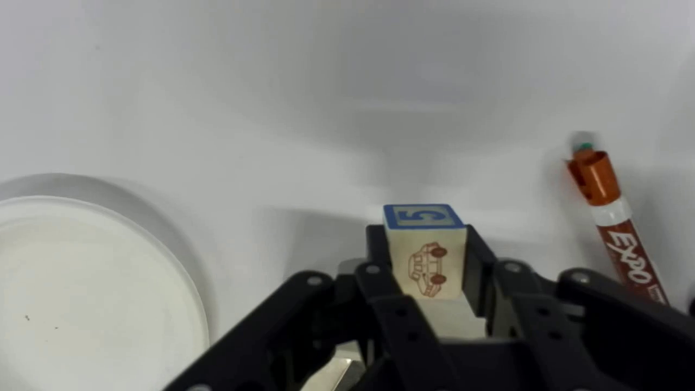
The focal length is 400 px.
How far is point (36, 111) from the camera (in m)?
0.20
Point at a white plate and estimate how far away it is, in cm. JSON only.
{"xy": [93, 294], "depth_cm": 21.7}
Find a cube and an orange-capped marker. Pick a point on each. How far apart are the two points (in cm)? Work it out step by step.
Cube: at (428, 266), depth ≈ 14.9 cm
Orange-capped marker: at (627, 246), depth ≈ 19.7 cm
Gap across the image ≈ 10.8 cm
Depth gap = 19.7 - 14.9 = 4.8 cm
Straight-line distance = sqrt(gap across the image^2 + depth gap^2) = sqrt(10.8^2 + 4.8^2) = 11.8 cm
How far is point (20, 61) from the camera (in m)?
0.19
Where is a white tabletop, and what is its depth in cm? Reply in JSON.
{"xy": [228, 109], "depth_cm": 19.6}
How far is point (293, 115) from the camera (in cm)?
19.6
